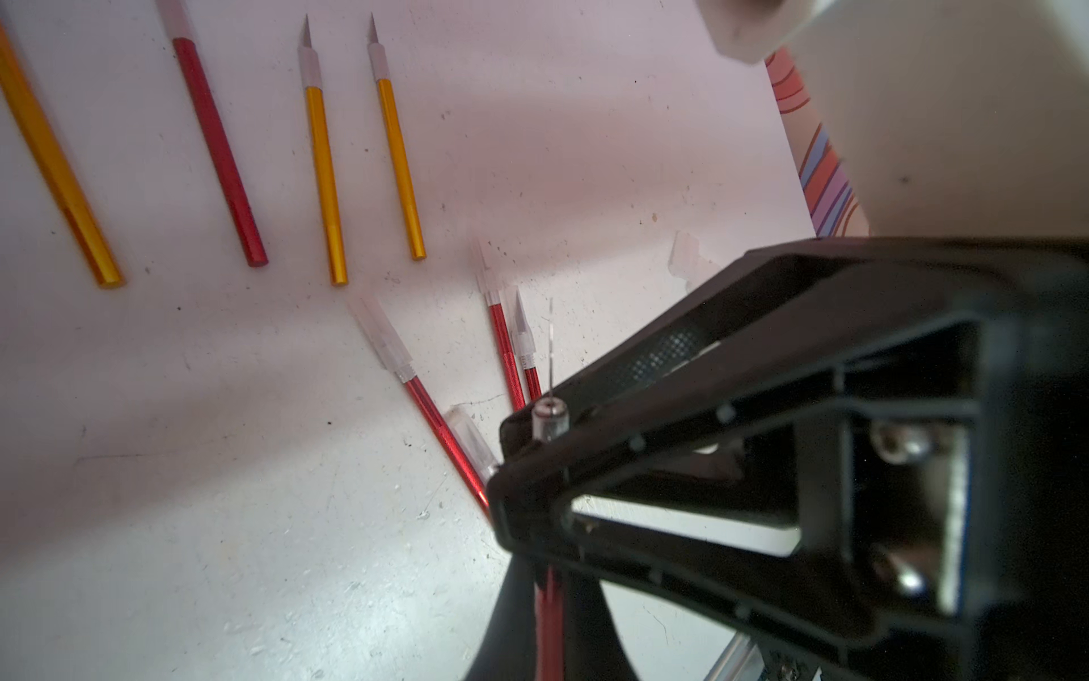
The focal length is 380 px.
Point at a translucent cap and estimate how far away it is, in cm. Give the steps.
Position in the image: (364, 306)
Endpoints: (356, 292), (408, 379)
Size in the image = sqrt((408 - 356)^2 + (379 - 292)^2) = 101 px
Actual size: about 4.8 cm
Depth = focal length * actual size / size in the image = 380 * 4.8 / 101 = 18.1 cm
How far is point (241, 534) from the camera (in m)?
0.152
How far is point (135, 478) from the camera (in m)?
0.139
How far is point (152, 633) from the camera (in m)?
0.135
